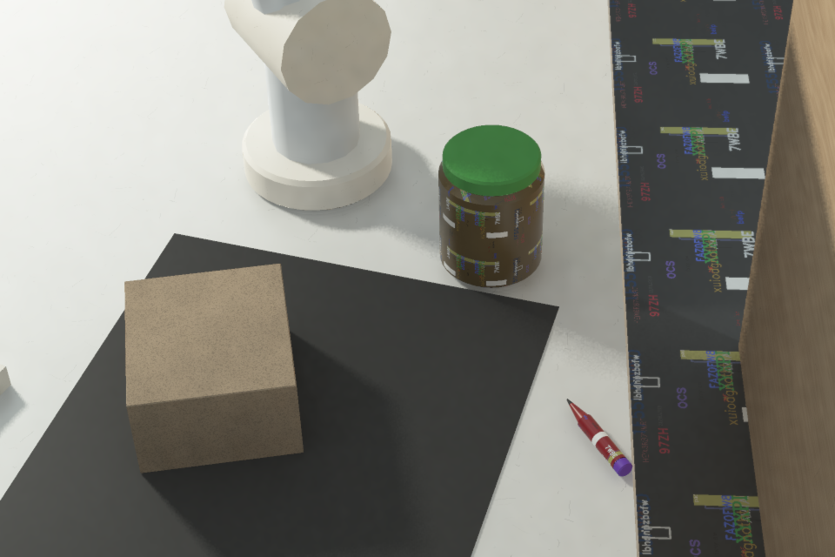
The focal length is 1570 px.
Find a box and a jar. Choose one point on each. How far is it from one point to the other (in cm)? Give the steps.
Box: pixel (210, 368), depth ≈ 118.6 cm
Jar: pixel (490, 205), depth ≈ 129.0 cm
Difference in the image plane ≈ 25.2 cm
Depth difference = 129.0 − 118.6 = 10.4 cm
Total distance = √(difference in the image plane² + depth difference²) = √(25.2² + 10.4²) = 27.3 cm
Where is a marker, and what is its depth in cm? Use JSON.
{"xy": [601, 441], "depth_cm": 120.8}
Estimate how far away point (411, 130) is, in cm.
153.1
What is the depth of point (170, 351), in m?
1.201
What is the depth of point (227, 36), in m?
1.663
